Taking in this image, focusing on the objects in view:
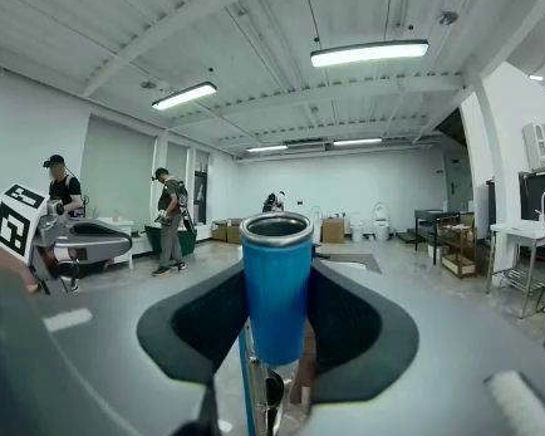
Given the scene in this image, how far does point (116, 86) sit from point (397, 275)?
550.4 cm

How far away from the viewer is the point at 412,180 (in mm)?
4712

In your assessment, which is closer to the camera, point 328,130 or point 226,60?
point 226,60

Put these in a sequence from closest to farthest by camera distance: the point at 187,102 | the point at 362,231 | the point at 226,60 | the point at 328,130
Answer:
1. the point at 226,60
2. the point at 187,102
3. the point at 328,130
4. the point at 362,231

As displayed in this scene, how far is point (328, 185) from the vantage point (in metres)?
5.57

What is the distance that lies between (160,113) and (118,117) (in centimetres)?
87.8

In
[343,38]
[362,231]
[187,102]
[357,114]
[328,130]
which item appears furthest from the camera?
[362,231]

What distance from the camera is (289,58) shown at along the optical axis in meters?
1.83

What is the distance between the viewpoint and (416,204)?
4.81 meters

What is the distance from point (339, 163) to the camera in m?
5.35

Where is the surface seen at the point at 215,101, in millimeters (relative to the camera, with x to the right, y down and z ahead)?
(-1077, -2073, 2942)

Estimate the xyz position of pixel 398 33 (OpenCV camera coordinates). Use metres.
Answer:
(1.405, -1.919, 1.185)

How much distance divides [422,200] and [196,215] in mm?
6746

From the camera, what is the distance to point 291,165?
5.85 metres

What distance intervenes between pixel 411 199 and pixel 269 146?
4495 mm

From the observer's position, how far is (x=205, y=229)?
18.626 ft

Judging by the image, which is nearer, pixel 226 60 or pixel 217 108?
pixel 226 60

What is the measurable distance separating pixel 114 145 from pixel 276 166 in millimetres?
4521

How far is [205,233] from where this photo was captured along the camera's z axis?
569.6 centimetres

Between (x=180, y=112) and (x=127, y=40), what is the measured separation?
2134mm

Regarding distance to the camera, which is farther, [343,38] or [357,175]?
[357,175]

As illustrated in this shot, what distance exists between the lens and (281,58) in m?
1.84

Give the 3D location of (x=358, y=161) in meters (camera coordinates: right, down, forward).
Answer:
(2.583, -1.608, 5.162)
